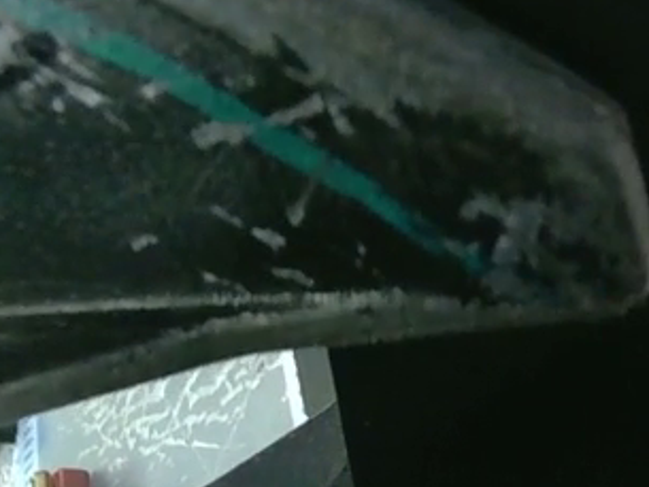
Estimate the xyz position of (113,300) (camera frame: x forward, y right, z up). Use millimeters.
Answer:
(67, -14, -4)

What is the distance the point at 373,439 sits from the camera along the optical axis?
80 mm

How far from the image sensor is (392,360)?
74 millimetres

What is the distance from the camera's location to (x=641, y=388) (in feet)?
0.235

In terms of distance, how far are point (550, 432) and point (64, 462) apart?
2.329 ft

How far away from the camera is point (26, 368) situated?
7.3cm

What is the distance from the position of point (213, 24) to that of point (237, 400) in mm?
512

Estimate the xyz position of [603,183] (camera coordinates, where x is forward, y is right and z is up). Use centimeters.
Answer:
(5.2, 1.6, 0.4)

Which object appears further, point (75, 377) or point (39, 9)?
point (75, 377)

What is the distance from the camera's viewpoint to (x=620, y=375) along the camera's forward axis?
0.071 metres

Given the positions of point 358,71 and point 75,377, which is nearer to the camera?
point 358,71

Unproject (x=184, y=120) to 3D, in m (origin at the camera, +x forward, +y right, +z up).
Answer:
(0.054, -0.007, 0.007)

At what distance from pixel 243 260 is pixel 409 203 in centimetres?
1.2

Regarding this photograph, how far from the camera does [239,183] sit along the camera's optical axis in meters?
0.056

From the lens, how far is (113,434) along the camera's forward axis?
68.0 centimetres

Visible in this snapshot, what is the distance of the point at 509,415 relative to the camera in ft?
0.245

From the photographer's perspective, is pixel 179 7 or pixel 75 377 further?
pixel 75 377

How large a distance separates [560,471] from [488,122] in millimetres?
39

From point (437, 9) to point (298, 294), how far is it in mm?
21

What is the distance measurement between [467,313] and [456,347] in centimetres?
1.1

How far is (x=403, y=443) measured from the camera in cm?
7.9
